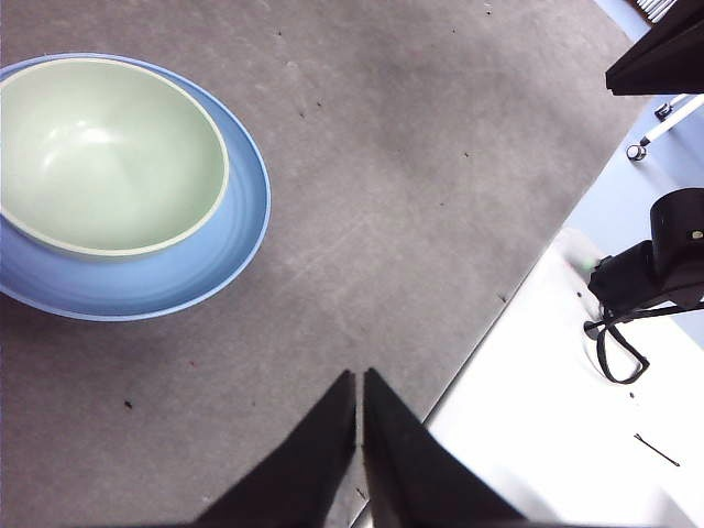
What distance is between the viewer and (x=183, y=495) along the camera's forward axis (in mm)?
292

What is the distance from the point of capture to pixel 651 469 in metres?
0.458

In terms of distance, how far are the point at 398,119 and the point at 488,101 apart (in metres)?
0.144

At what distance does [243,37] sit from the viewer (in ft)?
1.494

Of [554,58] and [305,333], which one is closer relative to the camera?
[305,333]

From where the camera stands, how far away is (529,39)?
685 mm

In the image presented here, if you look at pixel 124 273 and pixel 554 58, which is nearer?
pixel 124 273

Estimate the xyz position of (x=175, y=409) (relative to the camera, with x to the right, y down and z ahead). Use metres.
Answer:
(-0.113, 0.089, 0.308)

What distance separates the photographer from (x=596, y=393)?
467mm

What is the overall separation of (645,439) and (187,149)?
0.470 metres

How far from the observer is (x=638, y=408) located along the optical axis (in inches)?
19.04

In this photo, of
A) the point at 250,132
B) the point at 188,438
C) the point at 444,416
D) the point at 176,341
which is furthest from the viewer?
the point at 250,132

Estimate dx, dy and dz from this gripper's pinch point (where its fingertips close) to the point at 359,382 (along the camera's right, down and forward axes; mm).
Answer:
(-2, 58, 247)

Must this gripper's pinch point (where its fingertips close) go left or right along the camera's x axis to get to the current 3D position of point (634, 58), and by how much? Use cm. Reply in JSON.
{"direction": "right", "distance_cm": 13.9}

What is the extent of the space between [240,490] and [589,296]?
51.2 centimetres

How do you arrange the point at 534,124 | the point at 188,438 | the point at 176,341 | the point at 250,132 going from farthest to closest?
the point at 534,124
the point at 250,132
the point at 176,341
the point at 188,438

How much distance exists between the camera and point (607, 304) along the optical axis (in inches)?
19.65

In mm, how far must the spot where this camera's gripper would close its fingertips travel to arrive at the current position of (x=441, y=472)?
47

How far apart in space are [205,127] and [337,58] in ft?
0.758

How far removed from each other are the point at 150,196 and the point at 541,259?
376mm

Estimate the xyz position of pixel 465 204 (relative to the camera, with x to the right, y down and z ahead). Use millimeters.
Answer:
(105, -61, 498)

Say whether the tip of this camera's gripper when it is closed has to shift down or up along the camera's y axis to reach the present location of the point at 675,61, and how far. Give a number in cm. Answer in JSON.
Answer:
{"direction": "up", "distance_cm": 12.6}

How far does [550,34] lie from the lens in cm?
71.5

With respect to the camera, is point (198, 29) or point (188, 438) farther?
point (198, 29)

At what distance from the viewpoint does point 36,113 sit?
0.286 m

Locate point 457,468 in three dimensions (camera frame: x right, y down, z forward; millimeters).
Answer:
(15, 32, 79)

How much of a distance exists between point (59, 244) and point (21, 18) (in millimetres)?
233
